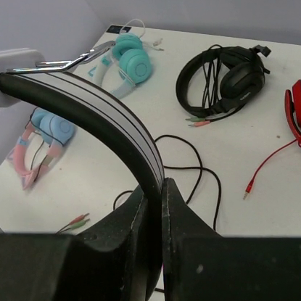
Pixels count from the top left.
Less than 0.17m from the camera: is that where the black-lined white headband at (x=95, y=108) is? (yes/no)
Yes.
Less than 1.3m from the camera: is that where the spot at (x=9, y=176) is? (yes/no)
Yes.
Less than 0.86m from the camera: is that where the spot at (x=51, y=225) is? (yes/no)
Yes.
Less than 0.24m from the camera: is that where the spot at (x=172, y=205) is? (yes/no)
Yes.
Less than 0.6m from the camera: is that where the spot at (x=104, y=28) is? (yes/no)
No.
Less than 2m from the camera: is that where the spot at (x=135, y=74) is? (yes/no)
Yes.
